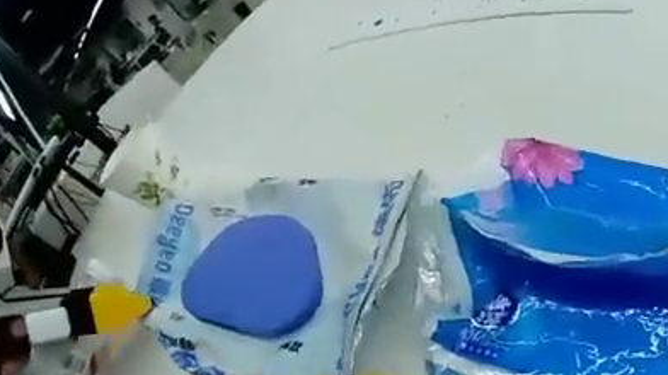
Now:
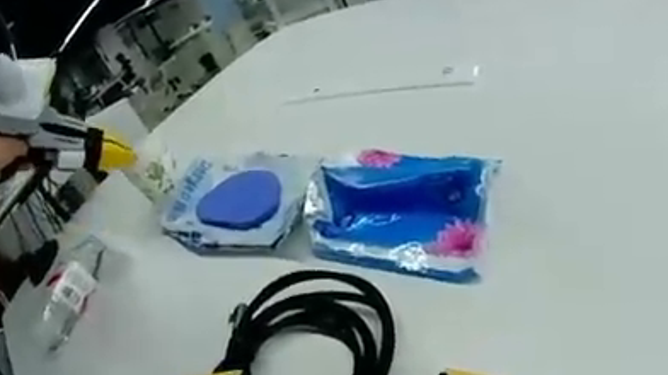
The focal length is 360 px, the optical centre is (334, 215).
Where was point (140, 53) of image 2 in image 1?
[172, 12]
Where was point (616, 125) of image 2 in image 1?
out of view
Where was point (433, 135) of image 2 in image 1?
[614, 106]
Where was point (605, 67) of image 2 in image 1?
out of view
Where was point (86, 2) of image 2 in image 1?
out of view
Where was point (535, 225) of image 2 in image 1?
out of view
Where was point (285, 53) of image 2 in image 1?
out of view
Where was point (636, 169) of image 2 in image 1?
out of view
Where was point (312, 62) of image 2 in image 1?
out of view
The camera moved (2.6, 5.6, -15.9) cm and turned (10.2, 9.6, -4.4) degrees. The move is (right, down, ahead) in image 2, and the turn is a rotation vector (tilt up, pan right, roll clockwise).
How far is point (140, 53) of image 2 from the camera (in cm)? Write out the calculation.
Match in image 1: (172, 12)
Lens distortion: too large to triangulate
Depth by eye ~ 437.4 cm
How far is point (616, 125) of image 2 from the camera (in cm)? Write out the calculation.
Match in image 1: out of view, so can't triangulate
Depth by eye ~ 23.4 cm
